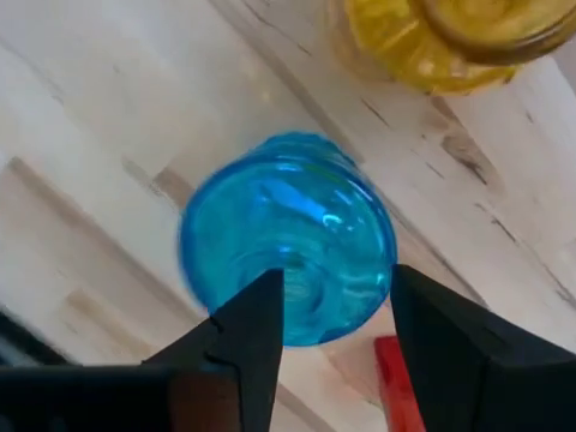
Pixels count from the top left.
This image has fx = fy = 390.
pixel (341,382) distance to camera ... 9.7 inches
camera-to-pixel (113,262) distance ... 8.8 inches
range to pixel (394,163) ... 7.3 inches
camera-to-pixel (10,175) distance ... 8.2 inches
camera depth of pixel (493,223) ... 7.6 inches
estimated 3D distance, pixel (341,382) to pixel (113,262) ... 6.2 inches
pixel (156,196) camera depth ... 8.1 inches
